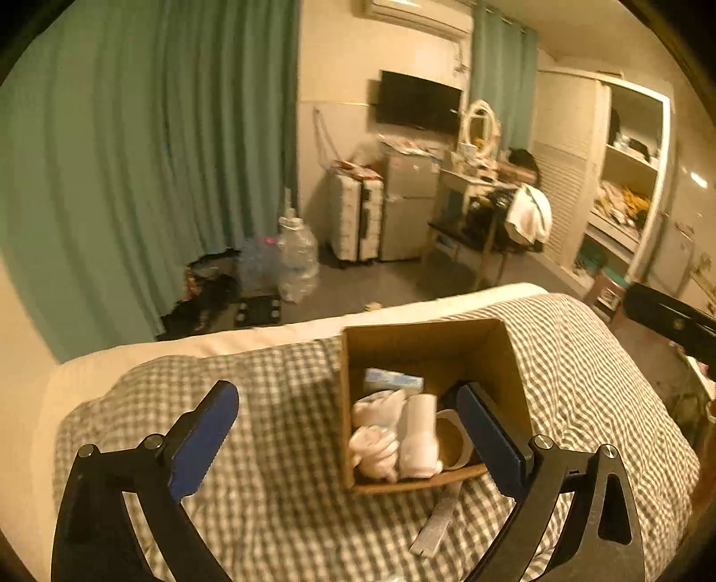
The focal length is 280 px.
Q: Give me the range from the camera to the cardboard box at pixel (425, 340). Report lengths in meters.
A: 0.359
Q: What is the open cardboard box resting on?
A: The checkered bed cover
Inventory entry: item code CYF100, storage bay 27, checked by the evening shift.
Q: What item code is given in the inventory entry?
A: The item code given is CYF100.
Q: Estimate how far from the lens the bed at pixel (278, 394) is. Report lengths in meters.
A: 0.395
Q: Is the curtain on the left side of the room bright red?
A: No, the curtain on the left is green.
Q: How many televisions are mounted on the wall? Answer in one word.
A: One
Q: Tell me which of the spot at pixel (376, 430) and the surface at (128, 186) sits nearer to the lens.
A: spot at pixel (376, 430)
